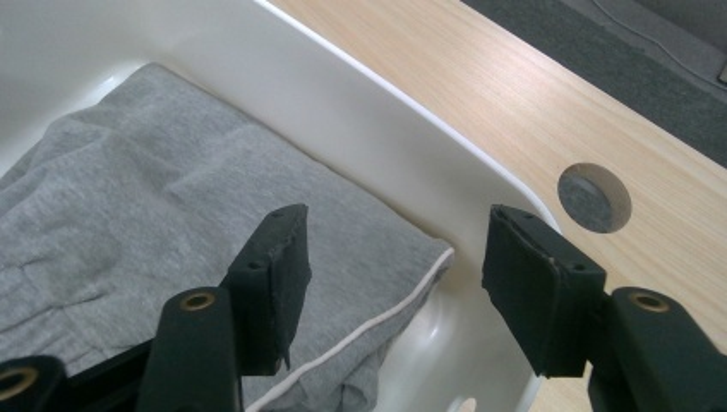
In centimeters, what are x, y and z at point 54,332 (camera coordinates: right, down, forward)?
(-12.0, 4.9, 14.4)

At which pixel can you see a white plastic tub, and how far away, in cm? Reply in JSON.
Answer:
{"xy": [360, 103], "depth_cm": 15.6}

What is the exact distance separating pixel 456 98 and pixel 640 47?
55.60 inches

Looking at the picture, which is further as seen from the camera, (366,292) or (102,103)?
(102,103)

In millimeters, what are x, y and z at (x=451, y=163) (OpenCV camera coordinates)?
(35, -16, 146)

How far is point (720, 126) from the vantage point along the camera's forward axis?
1.170 m

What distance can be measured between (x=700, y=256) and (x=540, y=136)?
12.1 centimetres

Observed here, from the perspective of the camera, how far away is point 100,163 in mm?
165

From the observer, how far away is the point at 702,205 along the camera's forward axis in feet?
0.802

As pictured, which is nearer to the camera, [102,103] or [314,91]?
[314,91]

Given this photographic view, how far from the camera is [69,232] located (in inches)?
6.01

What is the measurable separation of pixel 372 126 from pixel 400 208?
0.148 feet

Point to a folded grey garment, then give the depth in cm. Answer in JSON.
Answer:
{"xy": [144, 224], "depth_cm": 16.5}

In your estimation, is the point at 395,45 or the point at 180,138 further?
the point at 395,45

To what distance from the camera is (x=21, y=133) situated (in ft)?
0.695

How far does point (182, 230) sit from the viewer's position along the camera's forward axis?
0.569 ft

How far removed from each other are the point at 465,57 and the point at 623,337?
0.823 feet

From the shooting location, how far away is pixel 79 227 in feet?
0.508

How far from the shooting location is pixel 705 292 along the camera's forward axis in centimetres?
22.3
